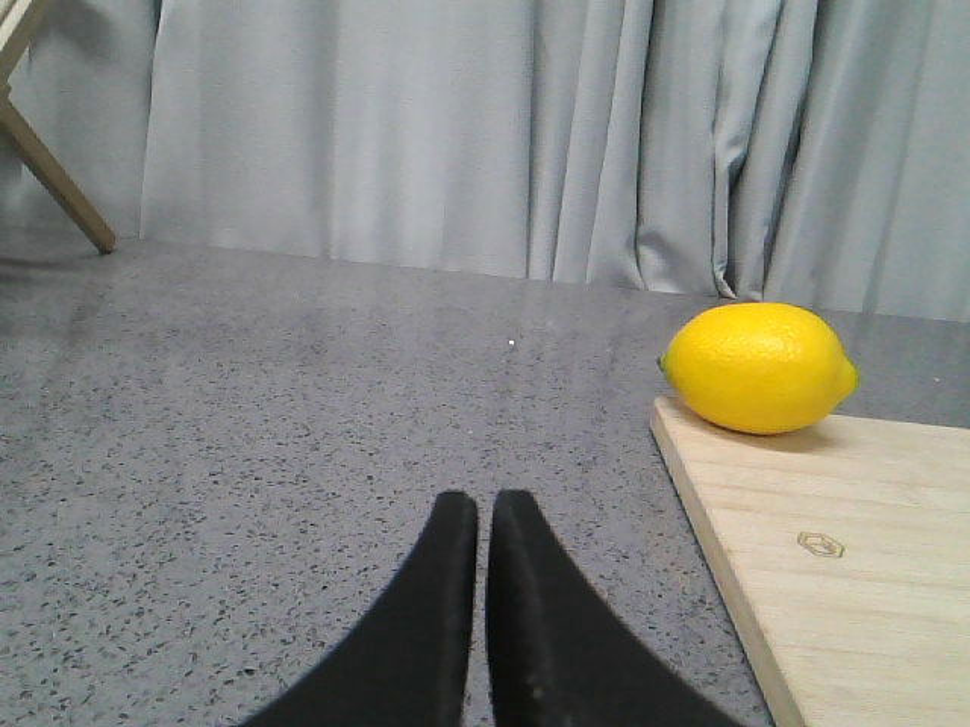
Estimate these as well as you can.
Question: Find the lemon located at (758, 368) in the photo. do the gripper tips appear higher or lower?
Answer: lower

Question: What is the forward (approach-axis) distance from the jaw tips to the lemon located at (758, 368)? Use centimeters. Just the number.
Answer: 22.7

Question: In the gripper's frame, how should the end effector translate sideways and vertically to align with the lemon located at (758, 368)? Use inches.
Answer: 5.2 to the right, 2.7 down

